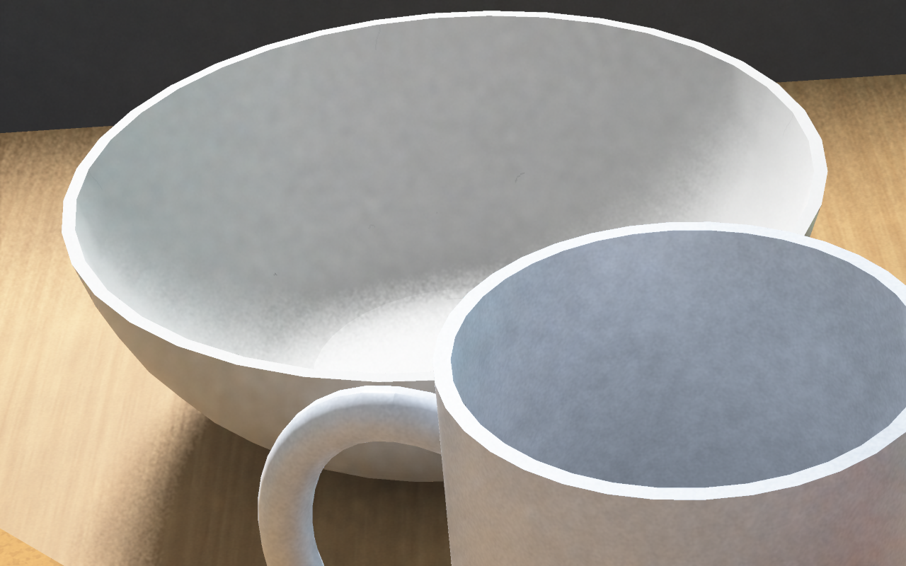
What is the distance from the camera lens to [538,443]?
1.373ft

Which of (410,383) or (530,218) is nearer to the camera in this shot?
(410,383)

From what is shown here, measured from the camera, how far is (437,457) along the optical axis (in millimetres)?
464

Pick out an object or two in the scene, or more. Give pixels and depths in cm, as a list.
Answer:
- bowl [404, 195]: 58.8 cm

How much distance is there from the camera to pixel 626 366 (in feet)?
1.378

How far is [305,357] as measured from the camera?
21.65 inches

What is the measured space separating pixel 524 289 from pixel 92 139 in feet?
0.980

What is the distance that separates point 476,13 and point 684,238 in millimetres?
196

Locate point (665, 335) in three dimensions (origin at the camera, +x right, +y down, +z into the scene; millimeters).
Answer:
(40, 10, 418)

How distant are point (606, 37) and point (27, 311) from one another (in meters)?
0.167

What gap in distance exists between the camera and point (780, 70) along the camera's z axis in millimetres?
792

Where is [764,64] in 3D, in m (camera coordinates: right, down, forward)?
(0.110, -0.077, 0.791)

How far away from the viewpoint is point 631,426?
0.427 metres

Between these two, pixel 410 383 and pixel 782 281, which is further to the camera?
pixel 410 383

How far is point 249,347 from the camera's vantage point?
21.55 inches

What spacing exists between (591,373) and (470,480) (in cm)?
6.4

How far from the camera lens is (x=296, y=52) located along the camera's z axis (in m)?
0.581

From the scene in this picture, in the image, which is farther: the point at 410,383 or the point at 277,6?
the point at 277,6
